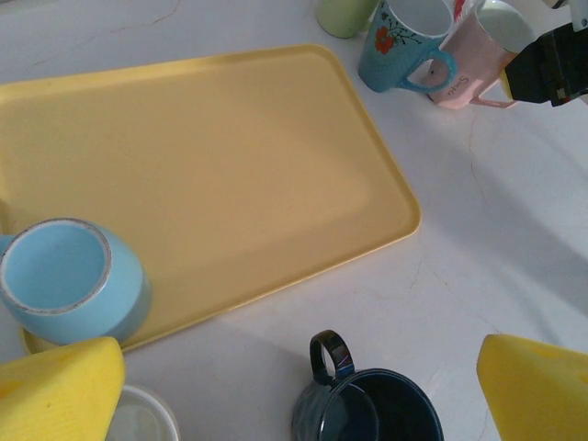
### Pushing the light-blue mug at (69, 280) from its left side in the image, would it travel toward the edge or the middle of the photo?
the middle

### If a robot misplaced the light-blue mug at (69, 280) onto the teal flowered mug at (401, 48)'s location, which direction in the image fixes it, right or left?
left

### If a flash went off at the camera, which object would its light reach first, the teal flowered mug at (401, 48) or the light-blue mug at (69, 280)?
the light-blue mug

